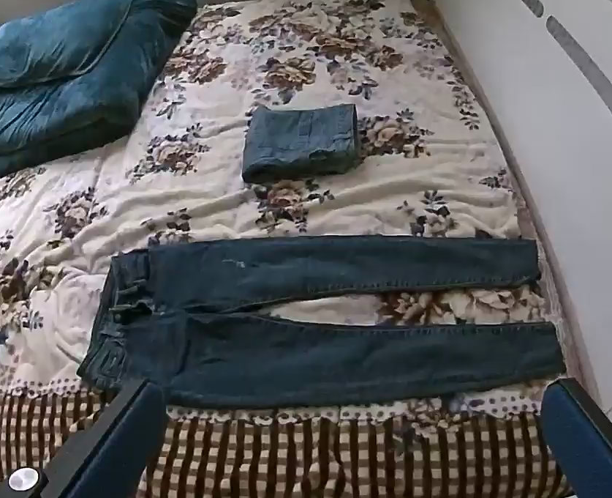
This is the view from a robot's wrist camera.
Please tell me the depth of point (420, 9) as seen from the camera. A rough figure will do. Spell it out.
one hundred fifty centimetres
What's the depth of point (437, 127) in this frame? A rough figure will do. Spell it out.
one hundred six centimetres
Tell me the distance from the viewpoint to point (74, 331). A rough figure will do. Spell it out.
eighty-three centimetres
